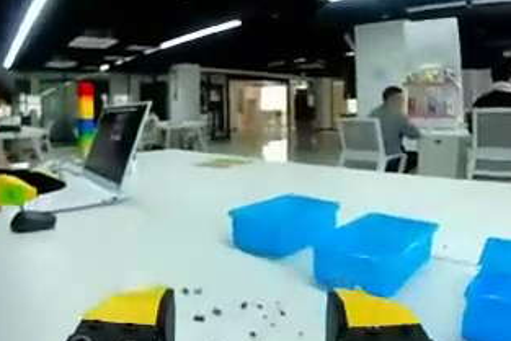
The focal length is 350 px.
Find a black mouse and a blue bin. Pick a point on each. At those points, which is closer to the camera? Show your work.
Black mouse: at (25, 221), depth ≈ 54.6 cm
Blue bin: at (279, 225), depth ≈ 48.5 cm
Comparison: 48.5 < 54.6
Answer: blue bin
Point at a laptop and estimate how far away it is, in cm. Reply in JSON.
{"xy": [95, 185], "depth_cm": 92.5}
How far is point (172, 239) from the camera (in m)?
0.569
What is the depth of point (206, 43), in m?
5.038
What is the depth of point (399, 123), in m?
2.859
